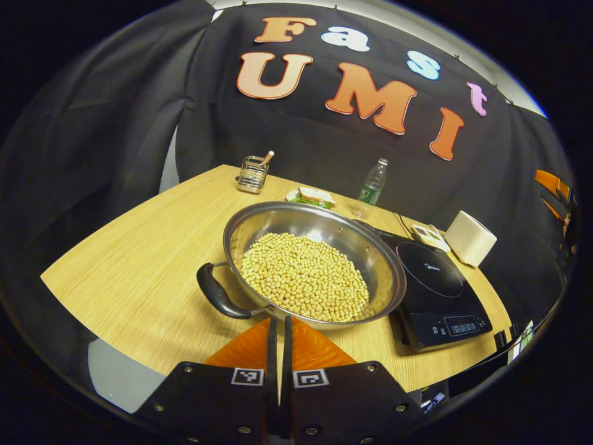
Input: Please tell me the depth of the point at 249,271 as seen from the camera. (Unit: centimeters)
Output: 27.1 cm
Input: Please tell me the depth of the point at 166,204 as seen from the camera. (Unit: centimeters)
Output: 38.9 cm
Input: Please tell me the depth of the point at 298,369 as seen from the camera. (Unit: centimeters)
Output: 7.7 cm
